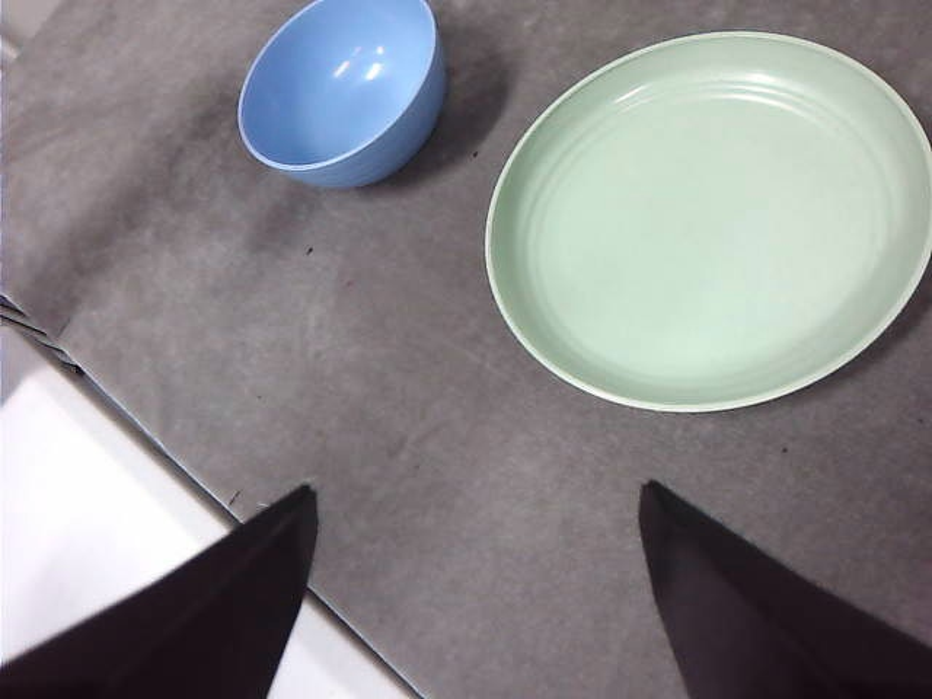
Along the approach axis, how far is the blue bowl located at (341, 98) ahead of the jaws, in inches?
About 15.0in along the axis.
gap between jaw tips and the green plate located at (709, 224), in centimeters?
25.2cm from the fingertips.
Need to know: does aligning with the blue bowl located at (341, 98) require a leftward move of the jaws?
Yes
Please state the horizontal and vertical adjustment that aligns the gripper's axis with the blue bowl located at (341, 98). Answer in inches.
You'd move 3.7in left and 2.7in up.
